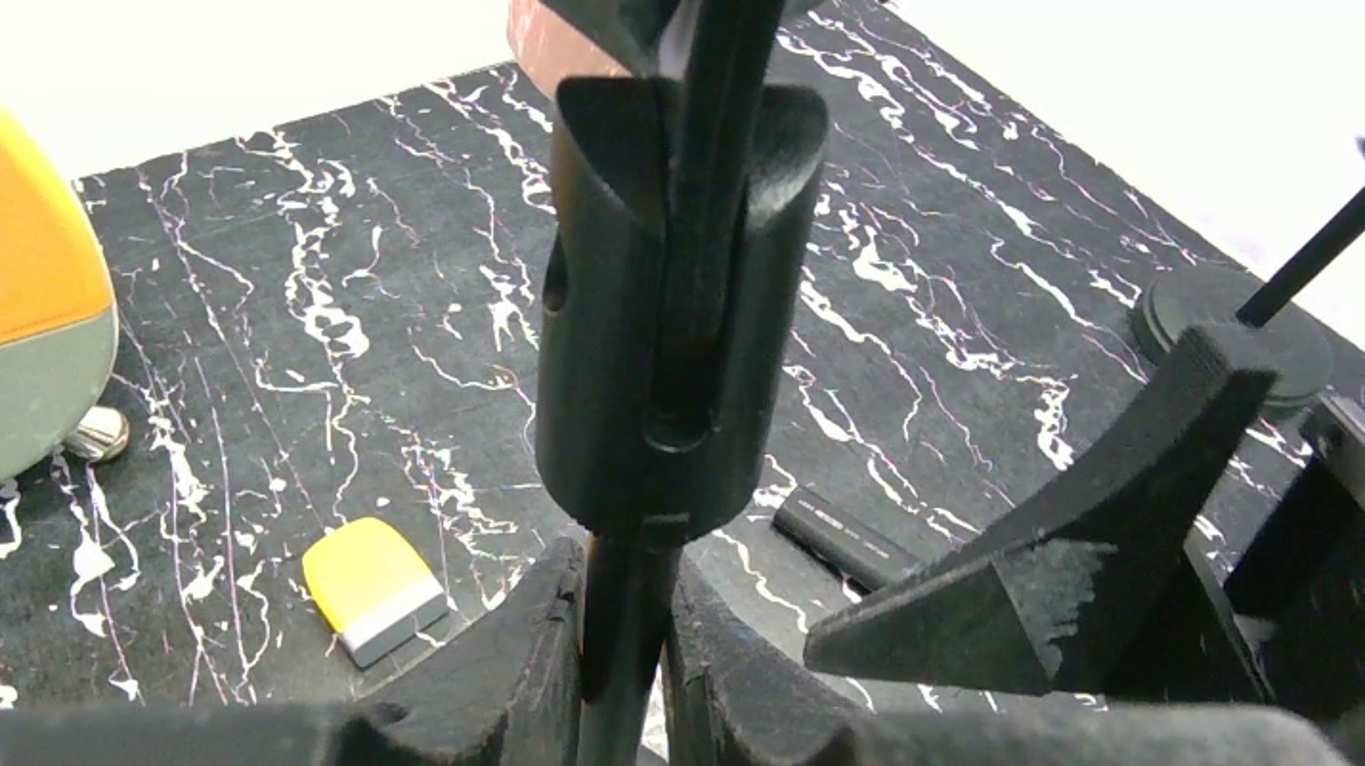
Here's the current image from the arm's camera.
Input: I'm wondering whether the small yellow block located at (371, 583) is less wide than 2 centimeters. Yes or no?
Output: No.
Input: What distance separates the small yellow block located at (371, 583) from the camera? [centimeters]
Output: Roughly 33.3 centimeters.
